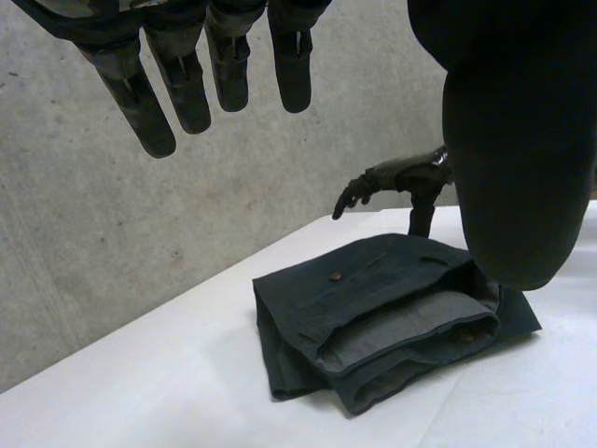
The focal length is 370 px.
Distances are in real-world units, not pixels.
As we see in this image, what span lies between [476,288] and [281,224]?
1.939 ft

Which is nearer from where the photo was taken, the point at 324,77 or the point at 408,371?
the point at 408,371

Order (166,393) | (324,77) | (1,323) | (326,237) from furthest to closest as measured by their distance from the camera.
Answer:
(324,77) → (326,237) → (1,323) → (166,393)

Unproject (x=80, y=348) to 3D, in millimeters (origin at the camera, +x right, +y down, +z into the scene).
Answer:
(-356, 198, 590)

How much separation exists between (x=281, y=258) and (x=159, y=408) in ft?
1.318

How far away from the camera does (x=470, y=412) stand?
274mm

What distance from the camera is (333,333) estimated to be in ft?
1.010

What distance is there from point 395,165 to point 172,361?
375mm

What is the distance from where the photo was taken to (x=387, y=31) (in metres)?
1.218

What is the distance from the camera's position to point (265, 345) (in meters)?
0.417

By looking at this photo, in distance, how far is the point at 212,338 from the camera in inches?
19.63

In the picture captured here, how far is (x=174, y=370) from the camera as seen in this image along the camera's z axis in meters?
0.448

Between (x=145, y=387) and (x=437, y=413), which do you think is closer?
(x=437, y=413)

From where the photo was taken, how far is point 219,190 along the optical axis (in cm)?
77.6

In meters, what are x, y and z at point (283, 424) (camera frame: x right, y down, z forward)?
(-0.014, 0.170, 0.314)

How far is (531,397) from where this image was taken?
0.894ft

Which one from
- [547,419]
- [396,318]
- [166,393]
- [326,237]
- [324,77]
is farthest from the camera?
[324,77]

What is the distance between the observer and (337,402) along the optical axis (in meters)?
0.321

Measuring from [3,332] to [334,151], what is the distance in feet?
2.689

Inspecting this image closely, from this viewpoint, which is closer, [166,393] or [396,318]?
[396,318]

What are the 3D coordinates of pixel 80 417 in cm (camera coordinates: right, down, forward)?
(-24.8, 21.6, 41.1)

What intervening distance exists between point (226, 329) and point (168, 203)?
0.302 metres

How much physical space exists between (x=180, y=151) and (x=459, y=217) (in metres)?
0.550
